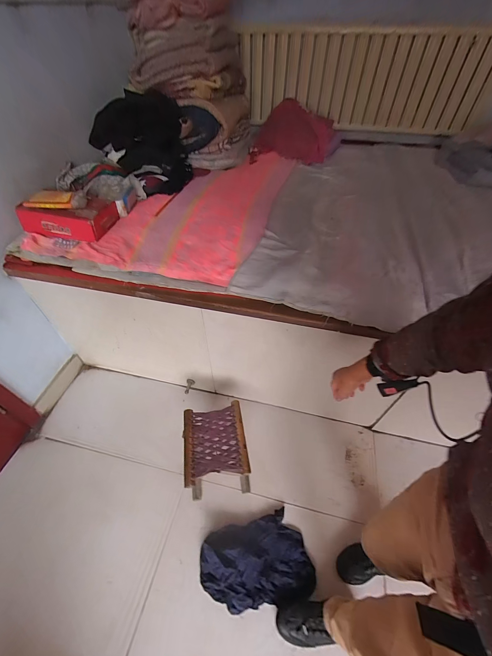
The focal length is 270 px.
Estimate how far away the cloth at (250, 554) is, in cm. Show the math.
Edge pixels: (200, 584), (306, 549)
Physical span ≈ 38.7 cm
Span in the image = sqrt((306 - 200)^2 + (584 - 549)^2) = 112 px
Distance = focal length * physical span / span in the image = 270 * 38.7 / 112 = 93.3 cm
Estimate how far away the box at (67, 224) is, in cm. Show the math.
Edge pixels: (18, 219), (119, 219)
Physical span ≈ 42.6 cm
Span in the image = 119 - 18 = 101 px
Distance = focal length * physical span / span in the image = 270 * 42.6 / 101 = 113.9 cm
